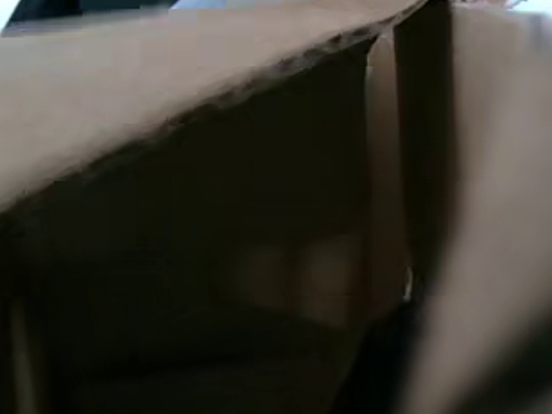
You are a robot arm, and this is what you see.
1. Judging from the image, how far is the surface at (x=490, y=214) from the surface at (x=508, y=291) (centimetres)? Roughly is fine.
1cm
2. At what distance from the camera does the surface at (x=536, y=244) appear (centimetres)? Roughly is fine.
6cm
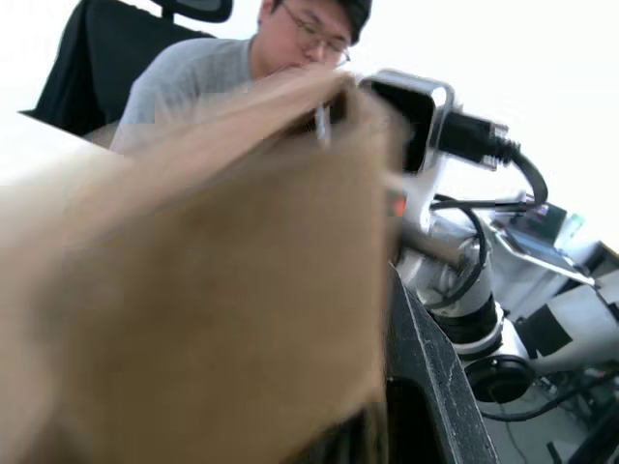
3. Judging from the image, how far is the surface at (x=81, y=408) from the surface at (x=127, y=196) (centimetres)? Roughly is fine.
4cm
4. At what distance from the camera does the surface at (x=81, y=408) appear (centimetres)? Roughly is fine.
7cm
